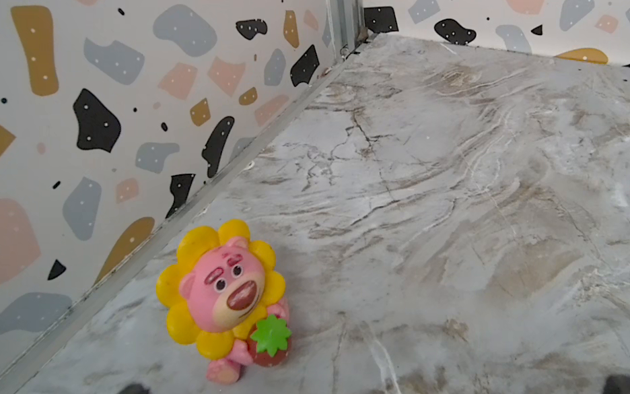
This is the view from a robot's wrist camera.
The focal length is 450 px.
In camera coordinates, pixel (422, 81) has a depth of 16.4 inches.
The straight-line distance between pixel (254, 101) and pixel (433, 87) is 7.1 inches.
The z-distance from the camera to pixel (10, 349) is 12.7 inches.
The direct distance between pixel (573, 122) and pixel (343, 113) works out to 7.6 inches.
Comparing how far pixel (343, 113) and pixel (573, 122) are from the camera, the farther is pixel (343, 113).
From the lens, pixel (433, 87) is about 16.0 inches away.
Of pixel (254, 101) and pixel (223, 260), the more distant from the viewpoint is pixel (254, 101).
